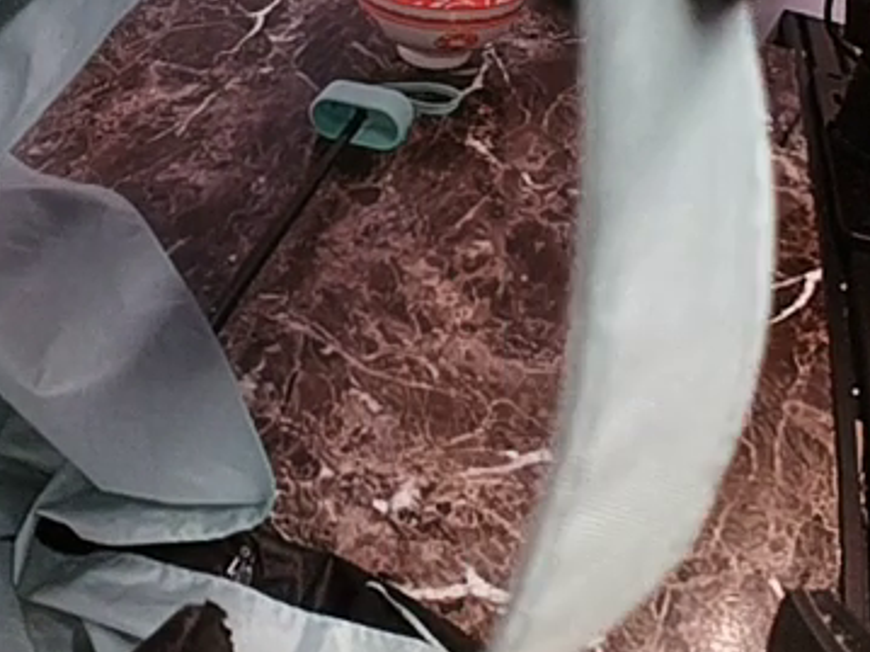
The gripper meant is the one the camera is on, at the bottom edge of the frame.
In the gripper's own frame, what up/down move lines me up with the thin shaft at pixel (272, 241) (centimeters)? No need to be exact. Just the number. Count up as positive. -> -9
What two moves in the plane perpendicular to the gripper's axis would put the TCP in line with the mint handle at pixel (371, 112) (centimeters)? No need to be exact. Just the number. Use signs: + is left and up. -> (7, -5)
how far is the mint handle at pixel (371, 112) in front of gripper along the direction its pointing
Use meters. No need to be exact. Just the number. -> 0.37
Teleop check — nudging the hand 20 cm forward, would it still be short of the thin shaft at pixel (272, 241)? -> yes
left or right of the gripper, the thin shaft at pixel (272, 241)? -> left
